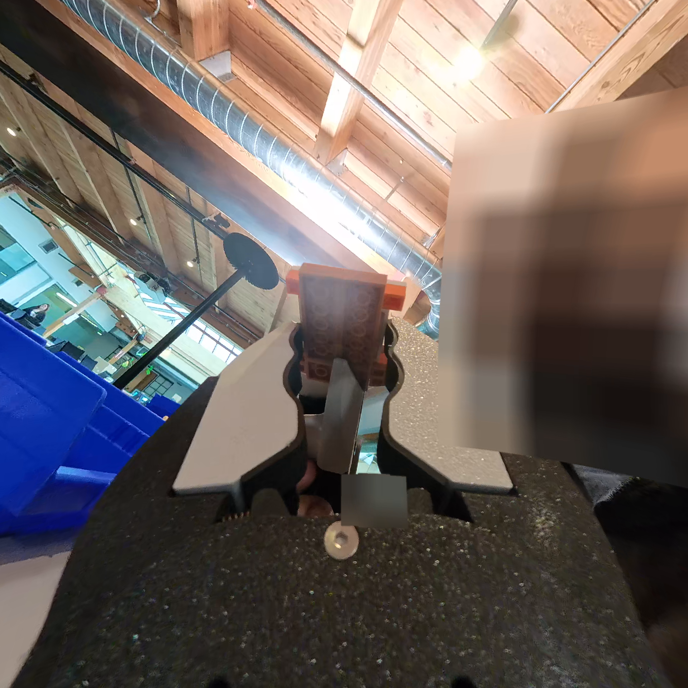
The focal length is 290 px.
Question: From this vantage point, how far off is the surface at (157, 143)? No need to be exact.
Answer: About 2.4 m

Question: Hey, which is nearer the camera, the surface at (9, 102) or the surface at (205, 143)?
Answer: The surface at (205, 143)

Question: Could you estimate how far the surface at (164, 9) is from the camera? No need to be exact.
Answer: About 2.5 m

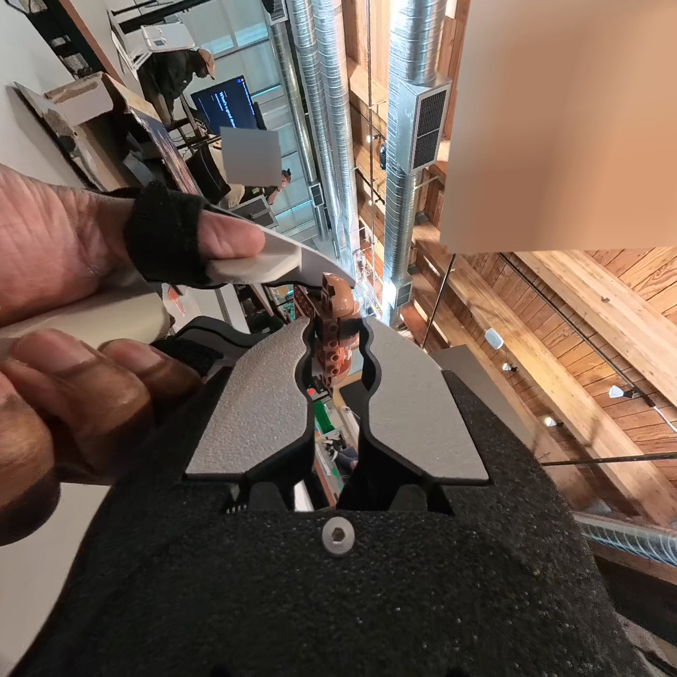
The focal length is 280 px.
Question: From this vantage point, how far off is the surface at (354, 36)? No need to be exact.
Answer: About 4.0 m

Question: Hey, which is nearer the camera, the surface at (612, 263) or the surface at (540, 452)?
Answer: The surface at (612, 263)

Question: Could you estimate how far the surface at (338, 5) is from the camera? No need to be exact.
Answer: About 3.4 m

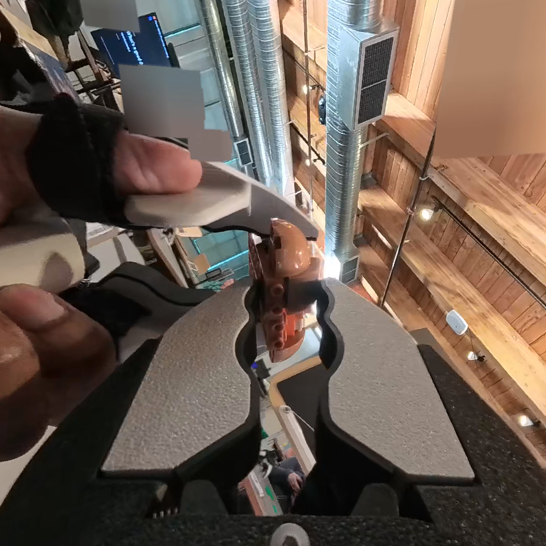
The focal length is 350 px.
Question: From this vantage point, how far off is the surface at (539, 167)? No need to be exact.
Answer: About 2.6 m

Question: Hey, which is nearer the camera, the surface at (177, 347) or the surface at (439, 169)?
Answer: The surface at (177, 347)

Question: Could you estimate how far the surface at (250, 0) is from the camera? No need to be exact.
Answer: About 4.5 m

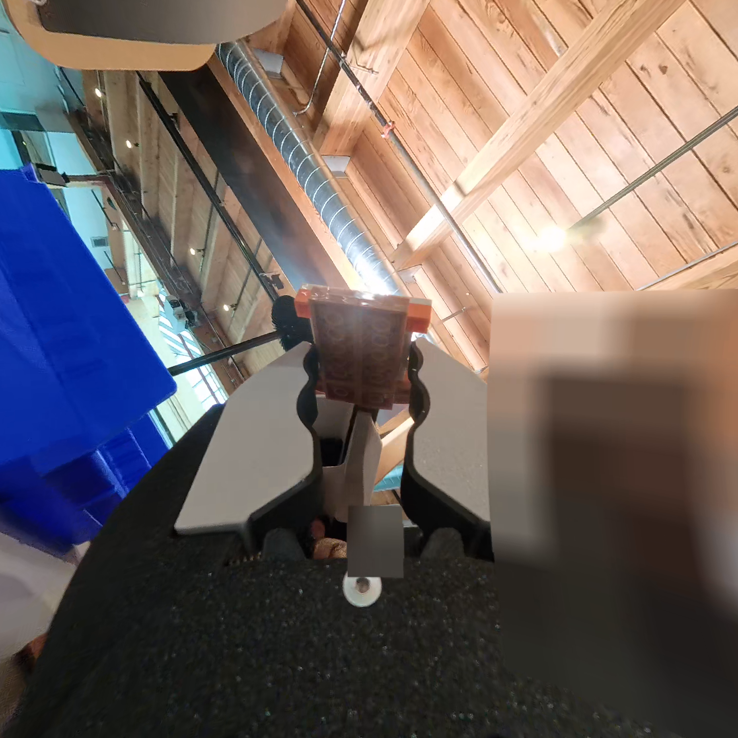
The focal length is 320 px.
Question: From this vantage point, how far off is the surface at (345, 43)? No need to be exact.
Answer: About 2.7 m

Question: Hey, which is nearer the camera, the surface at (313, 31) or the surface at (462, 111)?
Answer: The surface at (462, 111)

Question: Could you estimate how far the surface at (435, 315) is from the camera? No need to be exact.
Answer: About 3.0 m

